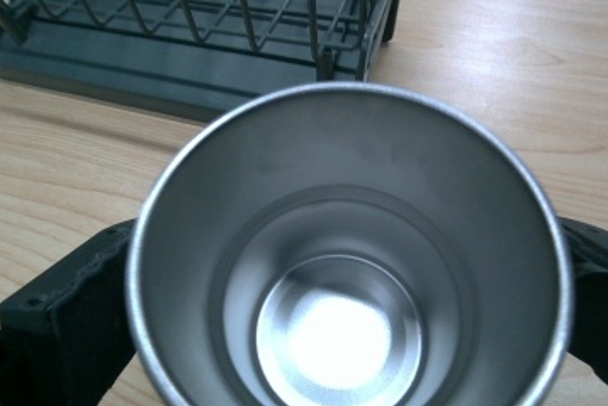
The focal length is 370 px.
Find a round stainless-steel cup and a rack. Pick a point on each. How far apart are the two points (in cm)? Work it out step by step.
Round stainless-steel cup: at (350, 279), depth ≈ 11.7 cm
Rack: at (172, 56), depth ≈ 19.8 cm
Difference across the image ≈ 13.5 cm
Depth difference = 19.8 − 11.7 = 8.1 cm
Distance = √(difference across the image² + depth difference²) = √(13.5² + 8.1²) = 15.7 cm
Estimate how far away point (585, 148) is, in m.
0.177
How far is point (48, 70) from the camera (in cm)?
21.1
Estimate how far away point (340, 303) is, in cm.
11.7
